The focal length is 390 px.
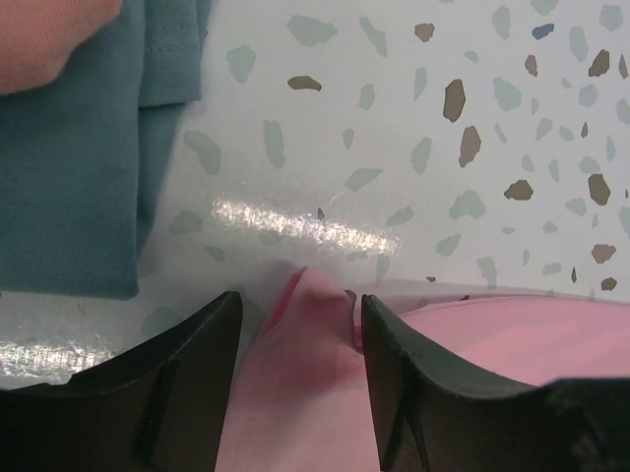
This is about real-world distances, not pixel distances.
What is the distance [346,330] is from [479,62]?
14.5 centimetres

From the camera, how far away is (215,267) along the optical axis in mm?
149

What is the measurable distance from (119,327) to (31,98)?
0.080 meters

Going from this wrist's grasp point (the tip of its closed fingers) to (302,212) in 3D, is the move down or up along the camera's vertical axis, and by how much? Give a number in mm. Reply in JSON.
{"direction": "up", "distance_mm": 35}

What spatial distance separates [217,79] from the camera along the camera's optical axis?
0.475 ft

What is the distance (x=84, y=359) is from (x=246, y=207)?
3.13 inches

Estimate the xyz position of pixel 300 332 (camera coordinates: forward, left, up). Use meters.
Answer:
(0.159, 0.009, -0.039)

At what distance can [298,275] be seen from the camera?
6.34 inches

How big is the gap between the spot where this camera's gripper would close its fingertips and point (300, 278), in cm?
1.4

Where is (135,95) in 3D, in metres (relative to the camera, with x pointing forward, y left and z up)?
(0.111, 0.054, 0.042)

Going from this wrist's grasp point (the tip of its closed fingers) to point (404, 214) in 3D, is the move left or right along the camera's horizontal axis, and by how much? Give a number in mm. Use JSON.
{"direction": "right", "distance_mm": 46}

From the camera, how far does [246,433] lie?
0.508 ft

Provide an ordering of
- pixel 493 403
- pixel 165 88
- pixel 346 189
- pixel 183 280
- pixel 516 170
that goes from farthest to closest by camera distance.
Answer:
pixel 516 170 > pixel 346 189 > pixel 183 280 > pixel 165 88 > pixel 493 403

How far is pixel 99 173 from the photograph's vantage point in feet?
0.351

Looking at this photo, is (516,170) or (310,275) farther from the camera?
(516,170)

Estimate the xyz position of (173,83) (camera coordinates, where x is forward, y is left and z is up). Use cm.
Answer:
(12.4, 4.8, 5.1)

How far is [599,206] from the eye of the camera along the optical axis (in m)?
0.223

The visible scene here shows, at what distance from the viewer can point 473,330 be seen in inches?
7.60

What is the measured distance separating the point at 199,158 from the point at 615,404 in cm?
14.0

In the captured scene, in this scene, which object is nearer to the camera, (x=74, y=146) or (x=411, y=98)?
(x=74, y=146)

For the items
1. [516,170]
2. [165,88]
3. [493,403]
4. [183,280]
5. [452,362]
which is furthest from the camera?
[516,170]

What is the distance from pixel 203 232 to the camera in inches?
5.78

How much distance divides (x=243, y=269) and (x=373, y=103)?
0.299ft

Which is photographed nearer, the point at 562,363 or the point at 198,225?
the point at 198,225

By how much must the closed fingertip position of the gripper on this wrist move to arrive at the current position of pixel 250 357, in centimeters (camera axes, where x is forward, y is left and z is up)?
(0.6, 2.0, -2.3)

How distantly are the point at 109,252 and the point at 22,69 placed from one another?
0.174 ft

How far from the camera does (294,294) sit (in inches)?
6.25
